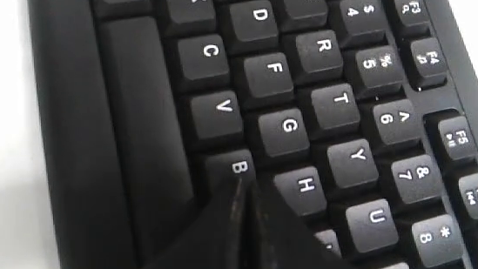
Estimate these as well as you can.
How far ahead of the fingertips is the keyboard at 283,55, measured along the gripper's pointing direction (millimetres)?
Roughly 35 mm ahead of the tips.
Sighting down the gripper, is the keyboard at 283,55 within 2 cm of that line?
No.
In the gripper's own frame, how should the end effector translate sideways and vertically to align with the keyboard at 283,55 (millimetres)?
It's 12 mm to the right and 41 mm up in the gripper's frame.
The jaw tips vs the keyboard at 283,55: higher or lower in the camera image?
In the camera image, the jaw tips appear lower than the keyboard at 283,55.
